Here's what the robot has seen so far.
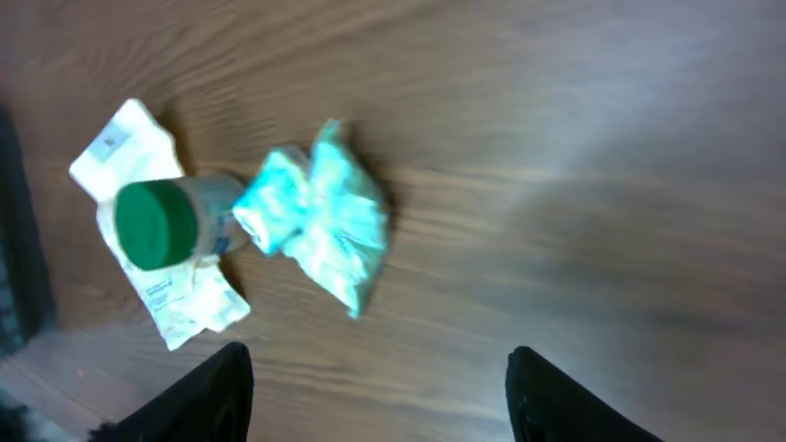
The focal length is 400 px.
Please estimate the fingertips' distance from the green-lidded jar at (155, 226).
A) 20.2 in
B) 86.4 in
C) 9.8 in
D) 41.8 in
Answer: C)
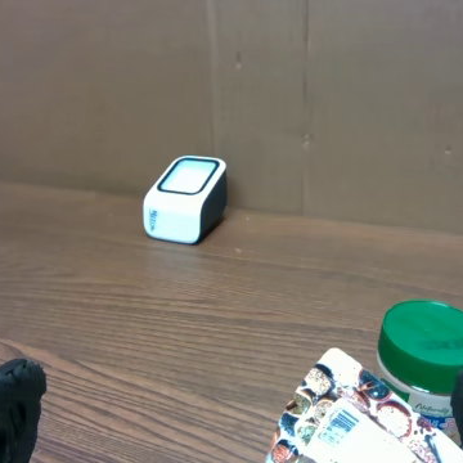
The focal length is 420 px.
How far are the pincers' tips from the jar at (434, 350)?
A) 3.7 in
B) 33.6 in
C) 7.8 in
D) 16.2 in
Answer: C)
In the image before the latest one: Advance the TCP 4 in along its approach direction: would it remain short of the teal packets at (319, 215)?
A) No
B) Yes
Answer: B)
